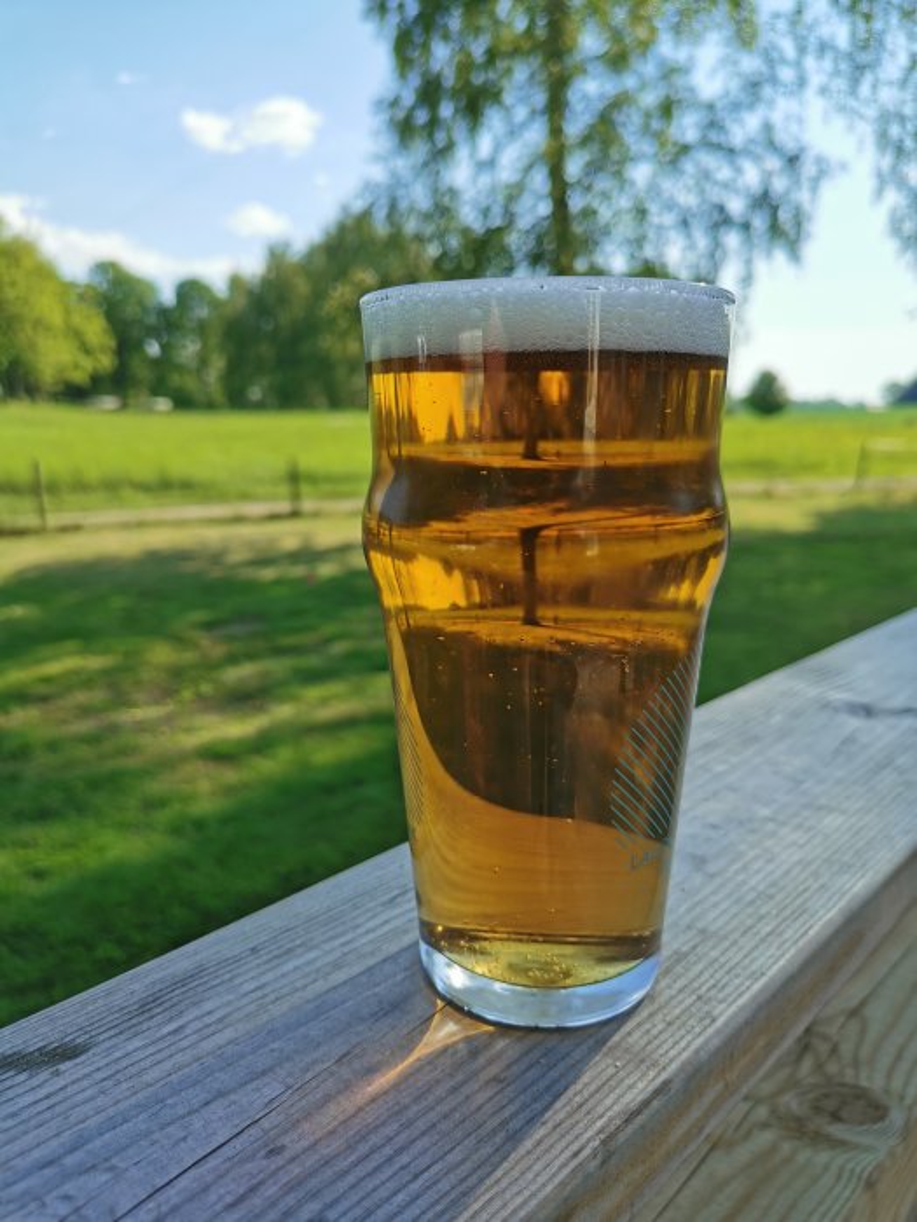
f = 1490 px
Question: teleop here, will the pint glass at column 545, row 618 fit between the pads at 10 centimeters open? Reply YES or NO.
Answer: YES

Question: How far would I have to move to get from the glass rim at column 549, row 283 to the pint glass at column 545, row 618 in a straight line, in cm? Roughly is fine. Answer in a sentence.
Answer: Taking depth into account, the glass rim at column 549, row 283 and the pint glass at column 545, row 618 are 7 centimeters apart.

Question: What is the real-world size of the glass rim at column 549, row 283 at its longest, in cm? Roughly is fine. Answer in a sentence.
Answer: The estimate for the length of the glass rim at column 549, row 283 is 8 centimeters.

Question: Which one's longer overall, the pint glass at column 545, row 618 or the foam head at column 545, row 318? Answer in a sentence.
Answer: Comparing the pint glass at column 545, row 618 and the foam head at column 545, row 318, the one that measures more along its longest axis is the pint glass.

